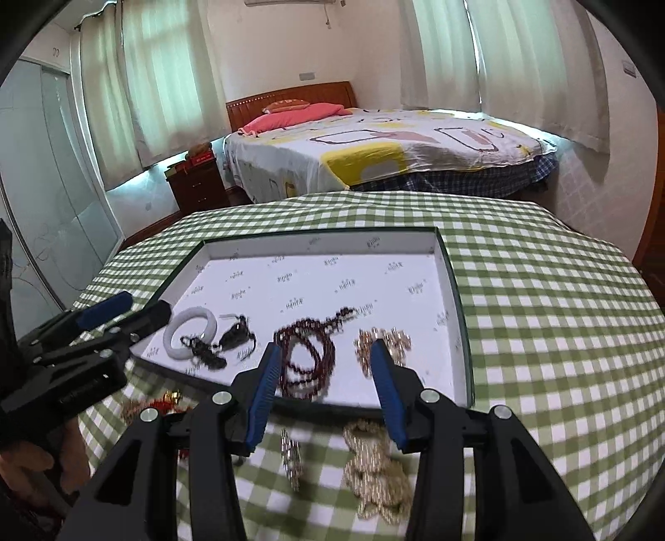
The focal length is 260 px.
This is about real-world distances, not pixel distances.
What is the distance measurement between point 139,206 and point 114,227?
0.351 metres

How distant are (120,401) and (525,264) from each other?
505 millimetres

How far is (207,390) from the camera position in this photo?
7.45 inches

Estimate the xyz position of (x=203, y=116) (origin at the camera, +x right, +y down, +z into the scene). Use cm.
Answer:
(-110.1, -154.6, 175.5)

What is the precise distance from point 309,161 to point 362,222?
0.910 ft

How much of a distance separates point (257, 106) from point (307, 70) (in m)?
0.713

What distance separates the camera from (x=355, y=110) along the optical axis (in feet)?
6.788

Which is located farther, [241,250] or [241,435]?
[241,250]

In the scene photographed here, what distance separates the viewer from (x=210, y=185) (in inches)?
75.00

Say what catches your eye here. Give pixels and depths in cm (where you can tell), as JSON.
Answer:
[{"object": "bed", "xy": [374, 146], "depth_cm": 53.6}, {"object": "dark red bead string", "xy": [308, 358]}, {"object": "pearl strand", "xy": [374, 470]}]

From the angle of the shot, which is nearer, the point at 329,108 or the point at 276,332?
the point at 276,332

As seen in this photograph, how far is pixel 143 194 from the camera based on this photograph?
1.912m

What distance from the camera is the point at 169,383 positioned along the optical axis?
0.678 ft

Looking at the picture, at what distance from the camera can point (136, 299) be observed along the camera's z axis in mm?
334

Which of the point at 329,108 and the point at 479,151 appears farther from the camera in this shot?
the point at 329,108

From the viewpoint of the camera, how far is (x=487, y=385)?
15.8 centimetres

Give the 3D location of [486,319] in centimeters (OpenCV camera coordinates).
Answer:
(15.4, 3.1, 20.5)

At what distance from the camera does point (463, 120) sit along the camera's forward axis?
1.053m
